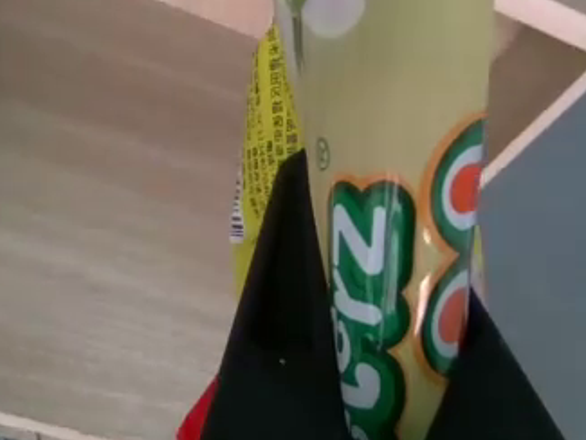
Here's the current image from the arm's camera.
proximity winner point (x=4, y=386) vs point (x=11, y=2): point (x=4, y=386)
d(point (x=184, y=215), point (x=11, y=2)) (centimeters): 27
point (x=119, y=258) camera distance (centimeters): 47
real distance point (x=119, y=258) to point (x=85, y=101) (centimeters): 16
depth at point (x=184, y=215) (centimeters): 51
point (x=85, y=101) depth value (centimeters): 53
real distance point (x=4, y=386) to point (x=177, y=85) (centimeters): 31
